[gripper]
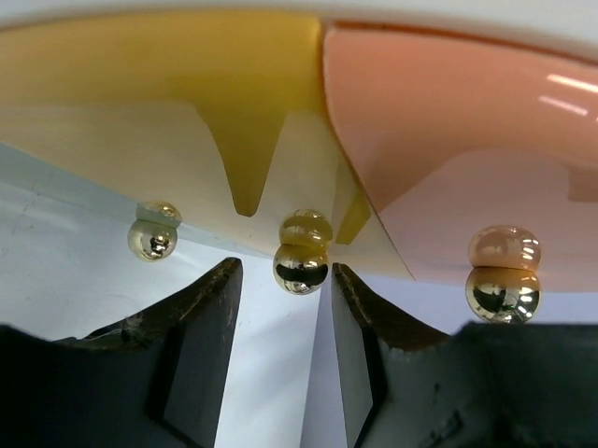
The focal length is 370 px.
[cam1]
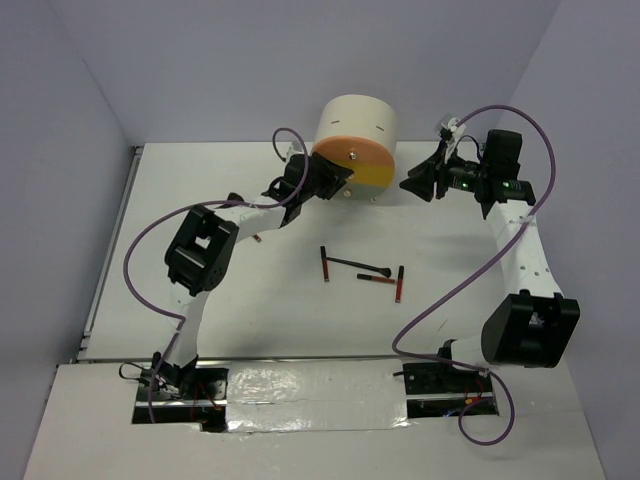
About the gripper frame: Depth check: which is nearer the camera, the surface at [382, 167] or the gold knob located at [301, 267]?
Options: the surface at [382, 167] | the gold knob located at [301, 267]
the surface at [382, 167]
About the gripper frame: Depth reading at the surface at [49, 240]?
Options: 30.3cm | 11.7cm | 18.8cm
18.8cm
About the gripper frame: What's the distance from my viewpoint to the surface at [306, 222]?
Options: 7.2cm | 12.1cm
12.1cm
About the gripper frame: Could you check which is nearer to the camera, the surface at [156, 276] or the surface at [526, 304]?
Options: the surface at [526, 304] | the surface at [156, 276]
the surface at [526, 304]
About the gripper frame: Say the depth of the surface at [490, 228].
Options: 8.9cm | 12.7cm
8.9cm
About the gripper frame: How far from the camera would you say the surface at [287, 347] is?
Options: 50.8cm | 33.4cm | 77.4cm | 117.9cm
50.8cm
